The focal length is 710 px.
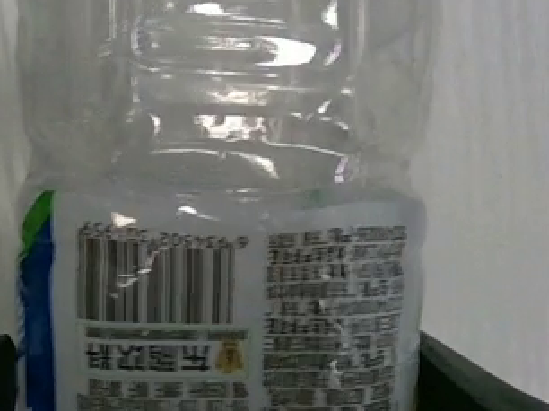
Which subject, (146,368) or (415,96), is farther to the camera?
(415,96)

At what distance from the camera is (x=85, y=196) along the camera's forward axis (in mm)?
96

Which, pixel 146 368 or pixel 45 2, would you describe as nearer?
pixel 146 368

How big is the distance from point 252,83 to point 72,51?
40 millimetres

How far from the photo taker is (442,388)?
116 millimetres

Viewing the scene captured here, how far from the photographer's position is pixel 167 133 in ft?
0.499

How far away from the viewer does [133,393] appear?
95mm

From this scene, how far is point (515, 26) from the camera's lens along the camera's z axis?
163 millimetres

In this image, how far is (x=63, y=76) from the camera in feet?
0.507

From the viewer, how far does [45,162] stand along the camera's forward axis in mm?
154

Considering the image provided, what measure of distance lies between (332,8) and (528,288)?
7.7cm

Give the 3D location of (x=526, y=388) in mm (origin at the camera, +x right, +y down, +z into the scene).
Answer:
(59, 43, 167)

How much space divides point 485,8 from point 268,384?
10.5cm

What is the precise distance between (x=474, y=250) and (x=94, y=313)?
9.9 cm

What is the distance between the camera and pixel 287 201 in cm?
9.8

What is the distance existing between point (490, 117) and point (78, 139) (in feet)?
0.300

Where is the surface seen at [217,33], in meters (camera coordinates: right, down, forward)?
(-0.012, -0.037, 0.155)

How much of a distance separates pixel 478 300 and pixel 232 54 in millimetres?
78

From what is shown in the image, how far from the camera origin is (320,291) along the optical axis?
0.097m

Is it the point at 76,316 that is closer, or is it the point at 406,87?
the point at 76,316

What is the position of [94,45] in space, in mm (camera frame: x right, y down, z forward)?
(-39, -34, 154)
